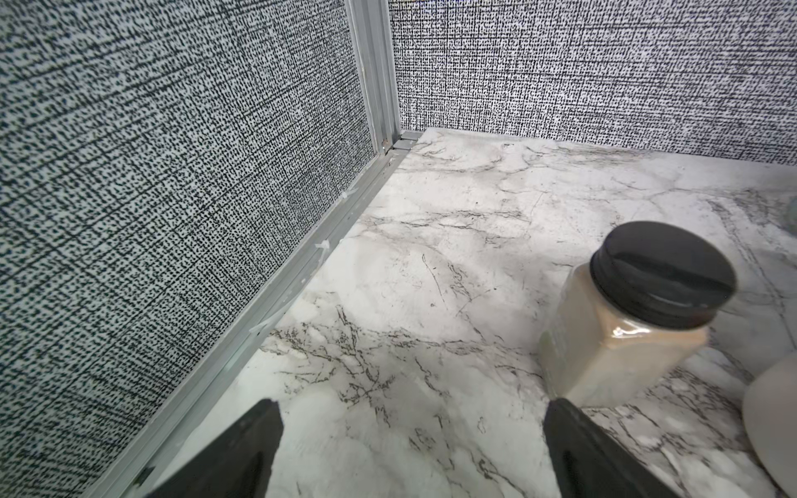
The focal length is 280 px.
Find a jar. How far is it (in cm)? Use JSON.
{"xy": [640, 301], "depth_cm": 10.1}
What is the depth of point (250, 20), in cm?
24.7
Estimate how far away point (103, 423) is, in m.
0.209
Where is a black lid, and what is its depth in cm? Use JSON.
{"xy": [662, 274], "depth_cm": 10.3}
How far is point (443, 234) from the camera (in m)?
0.274
